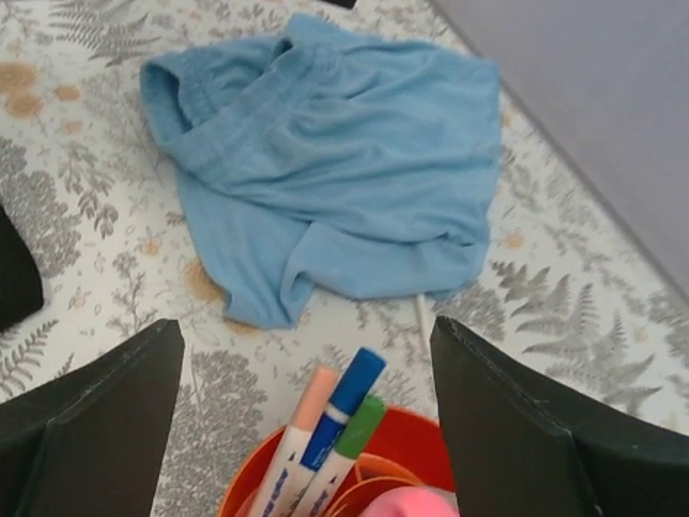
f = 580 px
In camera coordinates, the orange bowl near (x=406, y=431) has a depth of 298 millimeters.
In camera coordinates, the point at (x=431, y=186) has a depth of 490 millimeters.
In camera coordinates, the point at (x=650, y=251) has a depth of 548 millimeters.
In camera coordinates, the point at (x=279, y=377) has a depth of 390 millimeters.
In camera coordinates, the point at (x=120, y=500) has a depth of 103 millimeters.
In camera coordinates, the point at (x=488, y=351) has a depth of 119 millimeters.
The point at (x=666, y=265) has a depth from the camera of 538 millimeters.
